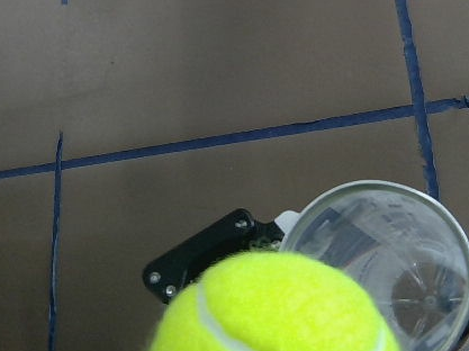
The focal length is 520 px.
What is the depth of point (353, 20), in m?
0.482
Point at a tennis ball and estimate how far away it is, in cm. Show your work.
Pixel: (265, 314)
Edges: (164, 314), (379, 314)
Size in the image = 379 - 164 = 215 px
Physical size ≈ 5.7 cm
Distance = focal length * physical size / size in the image = 520 * 5.7 / 215 = 13.8 cm
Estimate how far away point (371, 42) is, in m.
0.469
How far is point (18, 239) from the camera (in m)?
0.610
